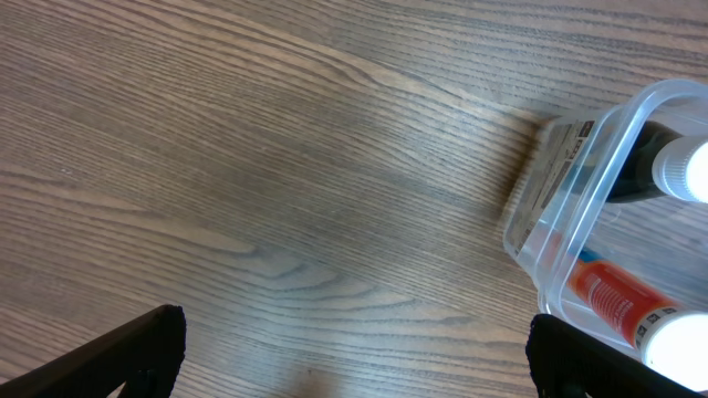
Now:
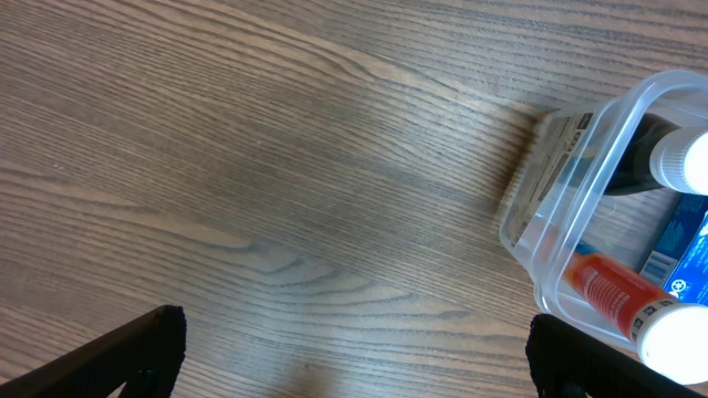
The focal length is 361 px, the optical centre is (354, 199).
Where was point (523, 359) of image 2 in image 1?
[526, 365]
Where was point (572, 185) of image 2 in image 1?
[575, 192]
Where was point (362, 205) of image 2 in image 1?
[365, 210]
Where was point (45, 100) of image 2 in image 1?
[55, 106]
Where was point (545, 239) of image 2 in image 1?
[549, 246]
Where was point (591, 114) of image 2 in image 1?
[592, 122]
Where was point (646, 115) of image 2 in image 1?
[648, 123]
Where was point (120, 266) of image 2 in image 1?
[125, 270]
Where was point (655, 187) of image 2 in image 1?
[659, 195]
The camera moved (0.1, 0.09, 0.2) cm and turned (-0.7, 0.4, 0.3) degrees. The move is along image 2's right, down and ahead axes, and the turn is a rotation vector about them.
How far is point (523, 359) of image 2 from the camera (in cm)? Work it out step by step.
Match in image 1: (526, 365)
Lens distortion: small
Corrected for the turn = (526, 365) rotated by (0.7, -0.4, -0.3) degrees = (523, 358)
Shift in y = 358 − 359 = -1 px, too small to triangulate
Estimated depth ≈ 29.8 cm
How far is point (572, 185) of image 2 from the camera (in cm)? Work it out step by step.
Match in image 1: (575, 192)
Lens distortion: small
Corrected for the turn = (575, 192) rotated by (0.7, -0.4, -0.3) degrees = (572, 186)
Shift in y = 186 − 185 = 1 px, too small to triangulate
Estimated depth ≈ 18.5 cm
